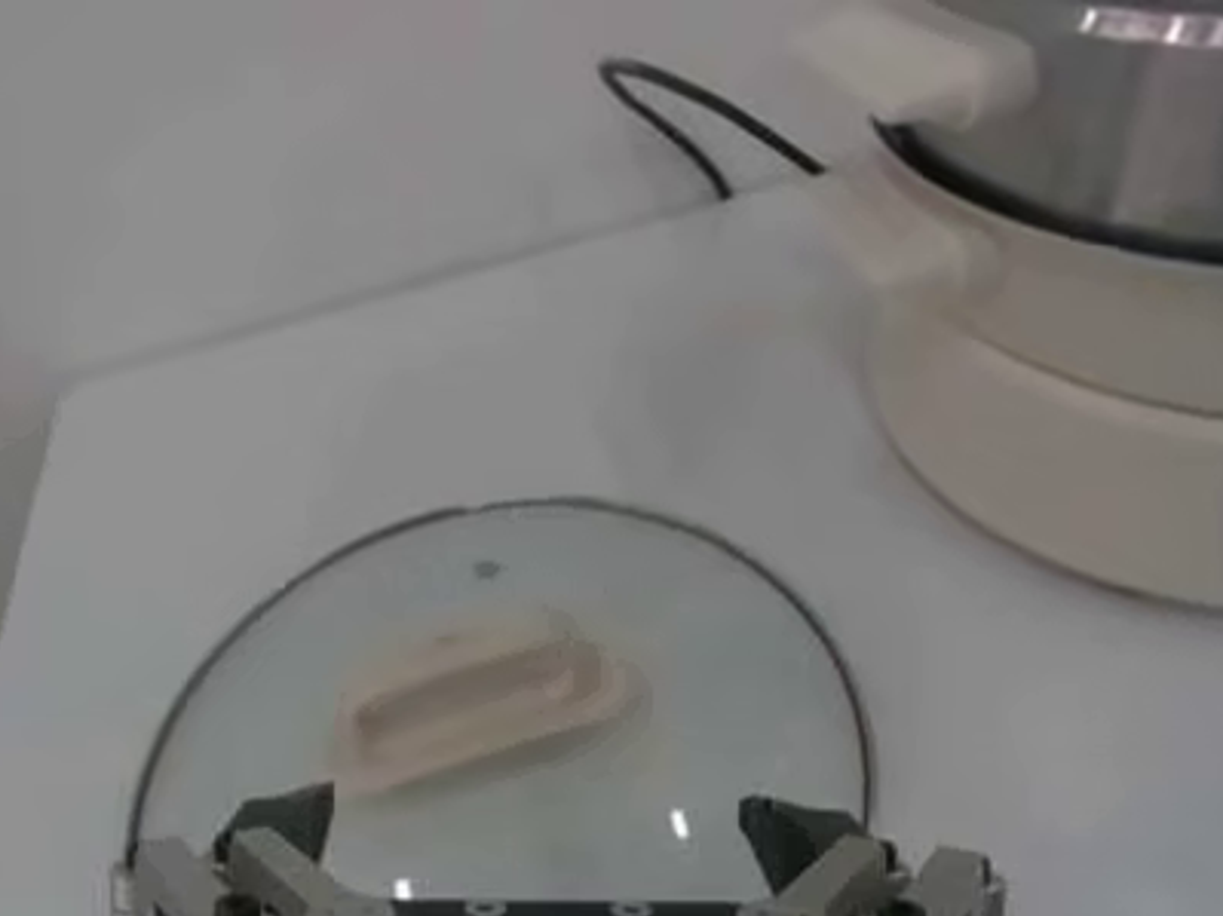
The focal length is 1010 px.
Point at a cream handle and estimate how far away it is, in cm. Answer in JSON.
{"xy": [479, 690], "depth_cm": 36.0}
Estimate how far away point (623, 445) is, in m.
0.506
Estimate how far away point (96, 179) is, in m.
0.574
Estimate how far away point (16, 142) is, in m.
0.553
